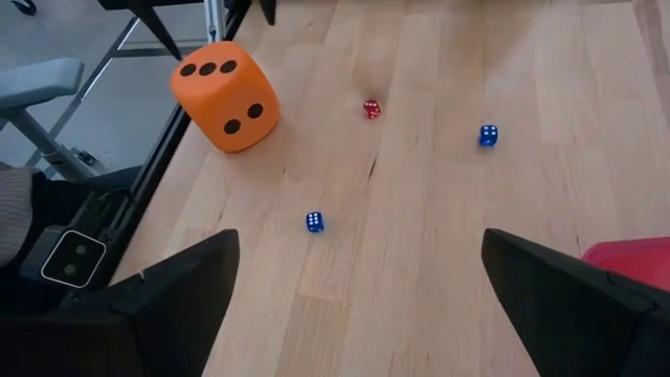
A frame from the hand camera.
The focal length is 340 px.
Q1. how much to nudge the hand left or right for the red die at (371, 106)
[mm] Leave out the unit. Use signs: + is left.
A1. -27

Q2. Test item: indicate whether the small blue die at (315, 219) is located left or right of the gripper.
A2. left

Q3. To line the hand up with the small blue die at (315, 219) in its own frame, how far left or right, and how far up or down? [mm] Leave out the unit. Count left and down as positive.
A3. [26, 73]

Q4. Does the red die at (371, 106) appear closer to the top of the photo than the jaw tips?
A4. yes

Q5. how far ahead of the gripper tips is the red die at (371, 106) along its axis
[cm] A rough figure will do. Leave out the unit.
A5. 26

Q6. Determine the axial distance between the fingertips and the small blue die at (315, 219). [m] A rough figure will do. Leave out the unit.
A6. 0.17

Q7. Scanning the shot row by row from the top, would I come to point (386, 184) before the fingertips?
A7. yes

